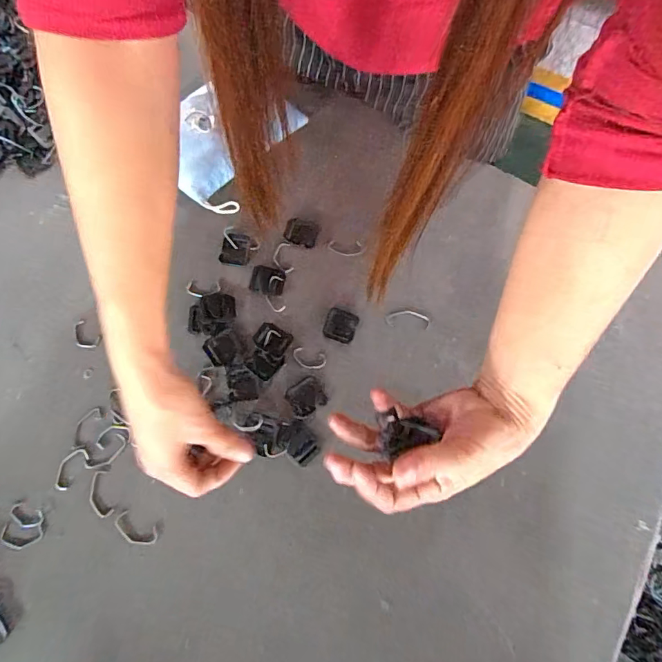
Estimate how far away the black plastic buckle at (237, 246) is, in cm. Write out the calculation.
Endpoints: (234, 231), (234, 266)
Real size ≈ 3.6 cm
Size in the image = 266 - 231 = 35 px
Focal length ≈ 460 px
Depth = focal length * real size / size in the image = 460 * 3.6 / 35 = 47.3 cm
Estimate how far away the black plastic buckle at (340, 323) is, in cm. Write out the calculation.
Endpoints: (346, 308), (334, 341)
Real size ≈ 3.4 cm
Size in the image = sqrt((346 - 334)^2 + (341 - 308)^2) = 35 px
Depth = focal length * real size / size in the image = 460 * 3.4 / 35 = 44.7 cm
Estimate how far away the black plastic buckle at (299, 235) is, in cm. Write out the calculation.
Endpoints: (285, 227), (318, 238)
Real size ≈ 3.7 cm
Size in the image = sqrt((318 - 285)^2 + (238 - 227)^2) = 35 px
Depth = focal length * real size / size in the image = 460 * 3.7 / 35 = 48.6 cm
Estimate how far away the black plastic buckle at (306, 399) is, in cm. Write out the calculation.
Endpoints: (290, 408), (324, 384)
Real size ≈ 3.8 cm
Size in the image = sqrt((324 - 290)^2 + (408 - 384)^2) = 42 px
Depth = focal length * real size / size in the image = 460 * 3.8 / 42 = 41.6 cm
